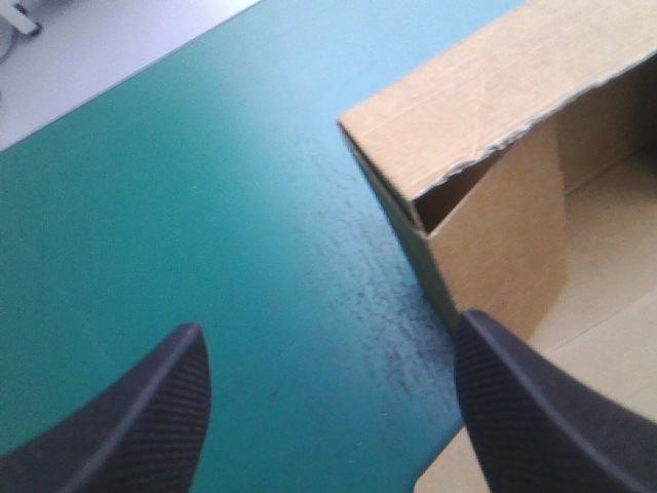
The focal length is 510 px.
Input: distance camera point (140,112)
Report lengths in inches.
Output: approximately 21.7 inches
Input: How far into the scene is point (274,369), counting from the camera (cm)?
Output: approximately 43.2 centimetres
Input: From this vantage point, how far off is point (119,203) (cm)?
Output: approximately 52.1 centimetres
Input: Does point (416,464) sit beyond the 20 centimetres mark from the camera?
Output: yes
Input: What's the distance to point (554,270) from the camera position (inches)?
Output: approximately 14.2 inches
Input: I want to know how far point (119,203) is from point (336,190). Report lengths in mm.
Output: approximately 226 millimetres
